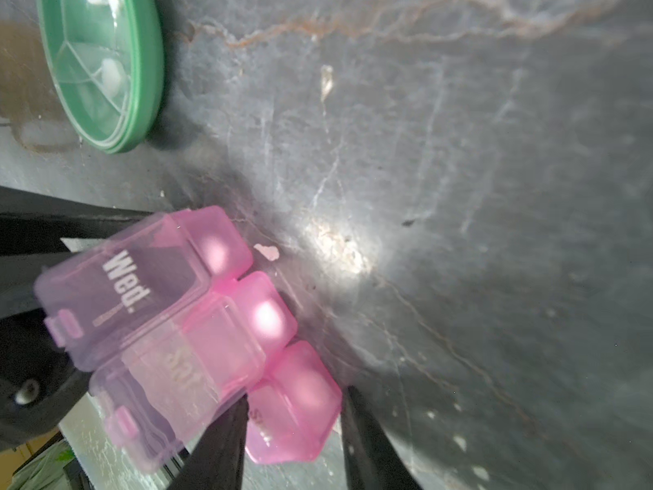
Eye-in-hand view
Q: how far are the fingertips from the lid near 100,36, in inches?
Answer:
5.9 inches.
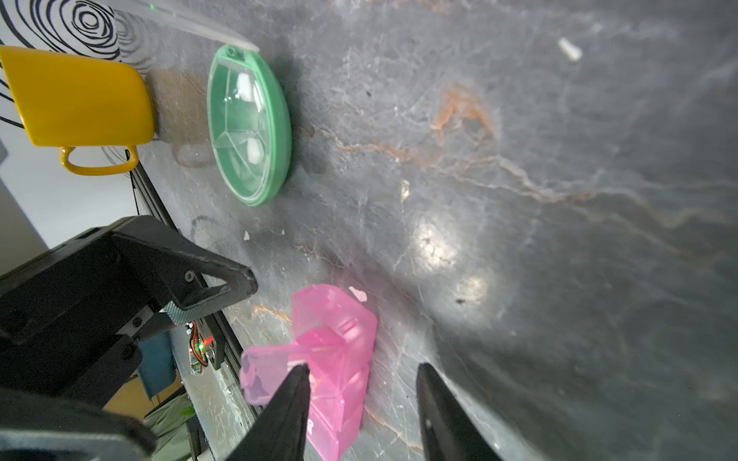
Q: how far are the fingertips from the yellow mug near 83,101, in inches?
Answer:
13.7 inches.
